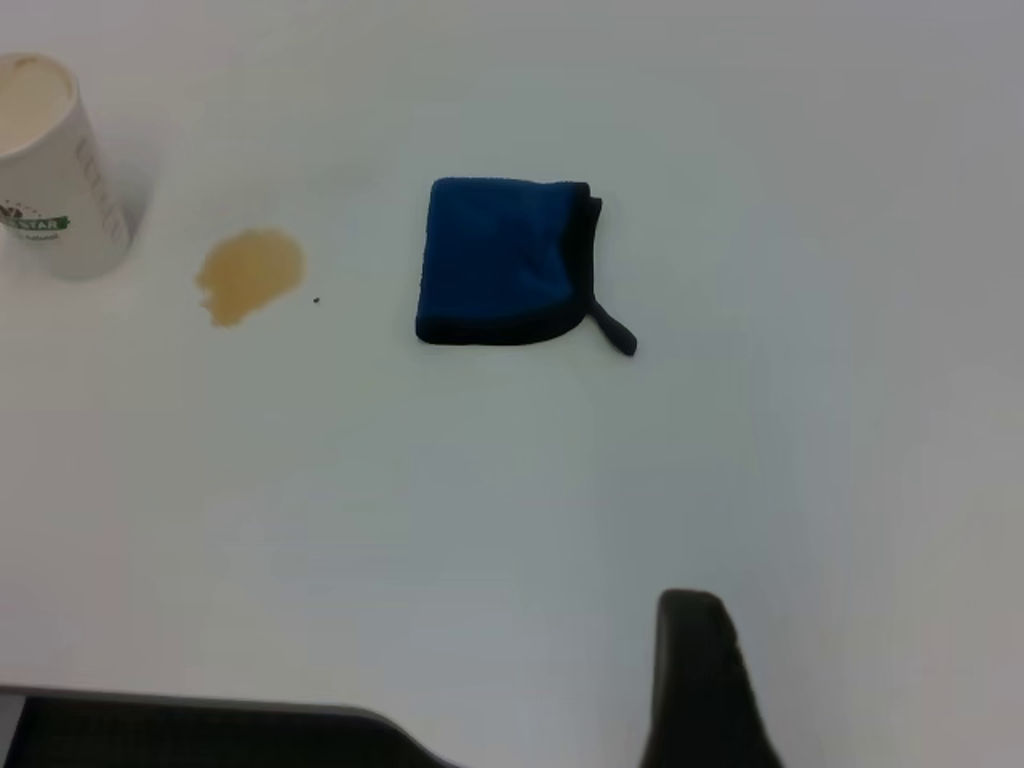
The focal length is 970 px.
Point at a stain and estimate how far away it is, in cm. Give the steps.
Position in the image: (250, 272)
Edge pixels: (202, 299), (295, 242)
Size in the image = √((295 − 202)² + (299 − 242)²) = 109 px
True size ≈ 6.8 cm
Depth = focal length × true size / size in the image = 970 × 6.8 / 109 = 60.5 cm
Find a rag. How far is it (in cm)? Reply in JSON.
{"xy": [501, 261], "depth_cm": 59.6}
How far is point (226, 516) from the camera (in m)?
0.52
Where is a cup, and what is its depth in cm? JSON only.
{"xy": [56, 168], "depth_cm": 53.3}
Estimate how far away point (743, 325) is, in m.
0.57
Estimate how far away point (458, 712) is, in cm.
46.4
